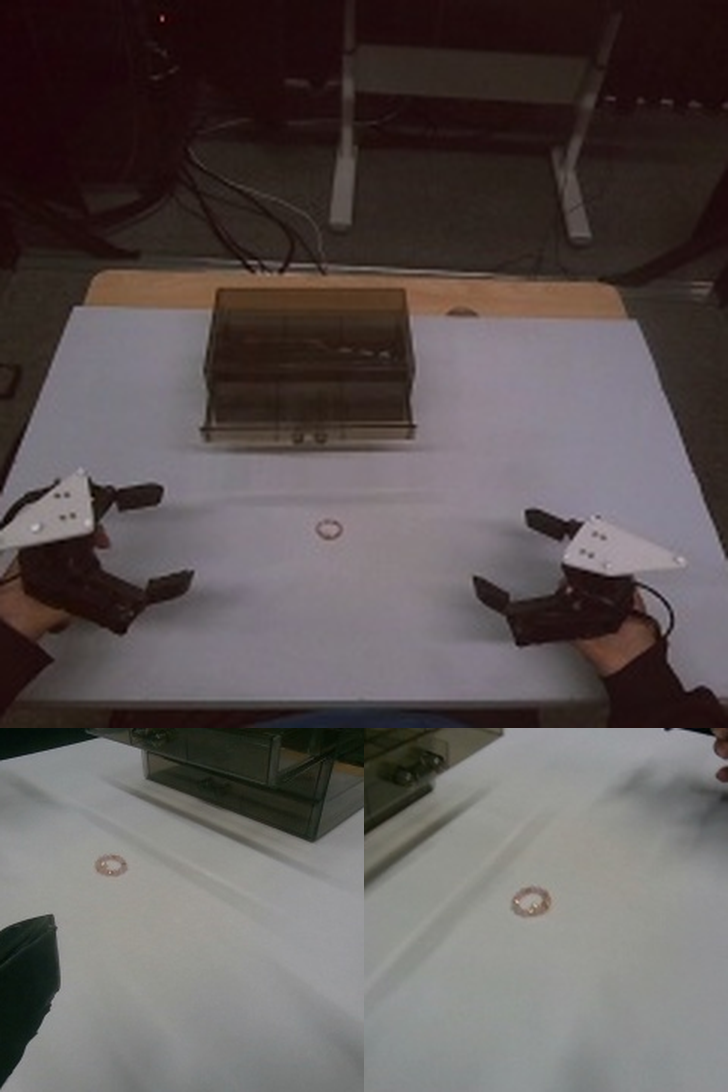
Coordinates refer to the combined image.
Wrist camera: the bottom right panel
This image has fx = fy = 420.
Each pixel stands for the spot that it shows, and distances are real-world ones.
A straight line from the point at (473, 771) to the point at (670, 861) would be twenty-one centimetres long.
From the lens, the point at (382, 773) is about twenty-one centimetres away.
The estimated depth of the point at (707, 855) from the camera is thirty-five centimetres.
